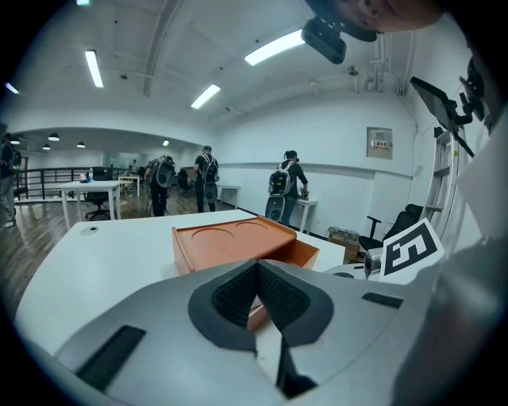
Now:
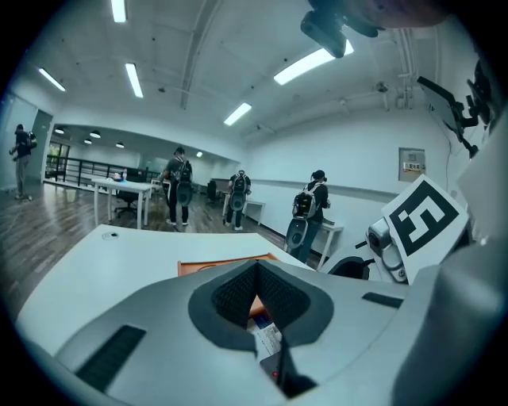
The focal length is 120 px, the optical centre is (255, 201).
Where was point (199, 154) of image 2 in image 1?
[166, 143]
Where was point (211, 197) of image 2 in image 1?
[183, 186]
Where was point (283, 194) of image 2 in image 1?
[257, 176]
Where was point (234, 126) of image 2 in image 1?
[202, 109]
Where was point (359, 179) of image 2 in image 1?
[330, 156]
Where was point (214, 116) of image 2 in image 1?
[181, 100]
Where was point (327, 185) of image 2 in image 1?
[299, 163]
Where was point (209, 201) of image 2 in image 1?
[181, 192]
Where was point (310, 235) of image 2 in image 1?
[288, 211]
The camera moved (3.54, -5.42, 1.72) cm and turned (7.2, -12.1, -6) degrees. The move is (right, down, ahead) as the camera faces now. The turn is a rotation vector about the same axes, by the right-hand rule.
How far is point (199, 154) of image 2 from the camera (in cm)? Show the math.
Match in image 1: (166, 143)
Lens distortion: too large to triangulate
Depth by eye: about 440.1 cm
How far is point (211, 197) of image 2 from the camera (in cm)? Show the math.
Match in image 1: (183, 186)
Lens distortion: too large to triangulate
Depth by eye: about 513.0 cm
